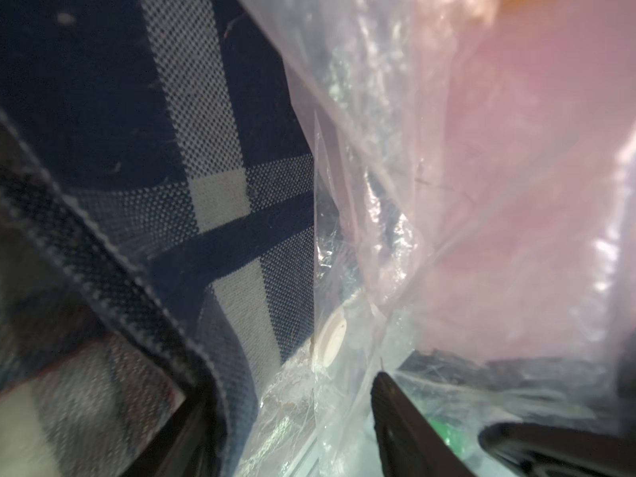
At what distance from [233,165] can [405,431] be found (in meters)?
0.111

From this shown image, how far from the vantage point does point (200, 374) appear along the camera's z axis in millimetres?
101

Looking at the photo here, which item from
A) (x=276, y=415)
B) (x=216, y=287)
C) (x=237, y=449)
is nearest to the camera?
(x=237, y=449)

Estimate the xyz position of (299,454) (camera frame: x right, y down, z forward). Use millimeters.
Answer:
(-20, 208, 276)

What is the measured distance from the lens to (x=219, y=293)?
0.395 ft

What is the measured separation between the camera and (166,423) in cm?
6.8

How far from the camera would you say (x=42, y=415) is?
8.3 cm

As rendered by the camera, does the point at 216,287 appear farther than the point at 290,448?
No

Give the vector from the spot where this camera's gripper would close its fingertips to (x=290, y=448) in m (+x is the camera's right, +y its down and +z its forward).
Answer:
(-0.020, 0.143, 0.166)

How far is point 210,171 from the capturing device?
112 millimetres

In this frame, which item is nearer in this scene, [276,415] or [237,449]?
[237,449]

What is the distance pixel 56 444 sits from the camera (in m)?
0.087

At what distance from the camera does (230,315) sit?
128mm

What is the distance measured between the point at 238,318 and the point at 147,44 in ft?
0.363

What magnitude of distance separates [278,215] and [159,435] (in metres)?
0.105

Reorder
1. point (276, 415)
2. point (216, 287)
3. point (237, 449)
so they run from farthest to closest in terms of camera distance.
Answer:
point (276, 415) → point (216, 287) → point (237, 449)

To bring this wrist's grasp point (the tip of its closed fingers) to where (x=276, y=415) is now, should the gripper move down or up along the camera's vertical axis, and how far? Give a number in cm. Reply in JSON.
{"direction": "down", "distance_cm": 9.8}

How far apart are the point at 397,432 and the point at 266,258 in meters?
0.094

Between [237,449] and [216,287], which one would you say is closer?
[237,449]

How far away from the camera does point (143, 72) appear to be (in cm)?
8.3

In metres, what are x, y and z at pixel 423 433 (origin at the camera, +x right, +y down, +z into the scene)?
(0.026, 0.045, 0.069)

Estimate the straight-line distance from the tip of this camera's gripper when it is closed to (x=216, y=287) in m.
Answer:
0.053

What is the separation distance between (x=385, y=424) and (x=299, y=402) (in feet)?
0.685

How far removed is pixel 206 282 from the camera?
4.47 inches

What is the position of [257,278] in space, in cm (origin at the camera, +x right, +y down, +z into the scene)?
(-3.3, 2.0, 14.1)

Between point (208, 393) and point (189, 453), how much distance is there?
0.052 feet
